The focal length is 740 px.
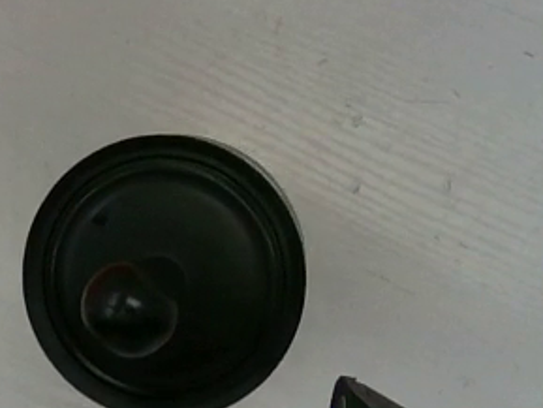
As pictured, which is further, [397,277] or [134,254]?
[397,277]

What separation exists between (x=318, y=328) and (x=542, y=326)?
0.247 ft

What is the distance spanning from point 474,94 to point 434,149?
2.1cm

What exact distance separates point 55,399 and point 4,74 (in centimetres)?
12.0

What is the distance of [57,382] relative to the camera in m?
0.262

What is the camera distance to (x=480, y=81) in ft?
0.865

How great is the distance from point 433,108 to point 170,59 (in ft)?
0.295

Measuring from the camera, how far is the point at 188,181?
0.490ft

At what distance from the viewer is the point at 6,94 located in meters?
0.260

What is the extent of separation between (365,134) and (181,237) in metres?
0.128

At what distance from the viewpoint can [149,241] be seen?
0.488 feet

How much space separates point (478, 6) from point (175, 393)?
17.4cm

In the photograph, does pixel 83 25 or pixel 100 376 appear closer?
pixel 100 376

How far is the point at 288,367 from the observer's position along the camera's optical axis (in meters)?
0.264

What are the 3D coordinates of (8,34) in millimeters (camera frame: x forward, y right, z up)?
(260, -93, 60)

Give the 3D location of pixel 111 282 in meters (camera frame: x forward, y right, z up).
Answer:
(0.119, -0.026, -0.013)

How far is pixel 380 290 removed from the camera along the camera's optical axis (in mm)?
264

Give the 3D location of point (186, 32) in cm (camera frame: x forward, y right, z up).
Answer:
(26.1, -3.0, 5.8)

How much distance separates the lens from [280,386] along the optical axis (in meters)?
0.264

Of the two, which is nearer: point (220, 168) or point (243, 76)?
point (220, 168)

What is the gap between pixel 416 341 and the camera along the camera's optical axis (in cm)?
26.5
